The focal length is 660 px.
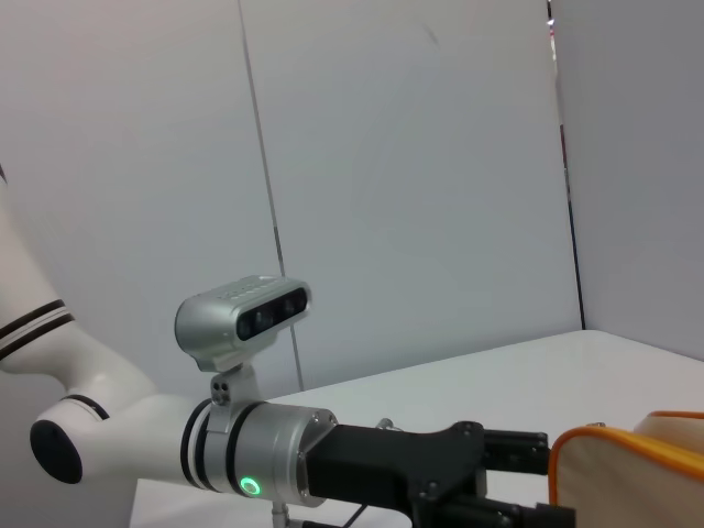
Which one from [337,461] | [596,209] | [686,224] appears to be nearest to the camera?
[337,461]

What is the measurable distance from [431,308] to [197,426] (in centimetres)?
53.6

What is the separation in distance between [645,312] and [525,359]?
0.157m

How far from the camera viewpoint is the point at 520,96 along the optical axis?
0.892 meters

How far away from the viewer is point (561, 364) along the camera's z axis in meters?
0.830

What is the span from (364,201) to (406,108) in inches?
5.21

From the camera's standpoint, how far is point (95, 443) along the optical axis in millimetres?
434

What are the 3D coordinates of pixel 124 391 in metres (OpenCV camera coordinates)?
(-0.161, 0.086, 0.460)

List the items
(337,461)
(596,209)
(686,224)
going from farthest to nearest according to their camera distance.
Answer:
1. (596,209)
2. (686,224)
3. (337,461)

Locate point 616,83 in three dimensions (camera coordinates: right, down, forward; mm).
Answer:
(302, -215, 789)

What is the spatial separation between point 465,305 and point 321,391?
0.231 metres

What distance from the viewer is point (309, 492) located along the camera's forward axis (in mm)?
381

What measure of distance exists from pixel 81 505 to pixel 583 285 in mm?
726

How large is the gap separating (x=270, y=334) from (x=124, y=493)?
1.832 feet

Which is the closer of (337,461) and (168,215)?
(337,461)

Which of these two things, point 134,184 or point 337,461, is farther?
point 134,184

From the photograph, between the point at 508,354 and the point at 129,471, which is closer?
the point at 129,471

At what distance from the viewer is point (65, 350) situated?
1.514 feet

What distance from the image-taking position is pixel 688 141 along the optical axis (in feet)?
2.314

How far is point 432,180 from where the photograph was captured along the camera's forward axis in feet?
2.911

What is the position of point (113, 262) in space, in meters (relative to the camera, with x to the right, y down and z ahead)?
(-0.299, -0.004, 0.816)

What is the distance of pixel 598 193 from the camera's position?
0.867 metres

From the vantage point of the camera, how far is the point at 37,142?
780 mm
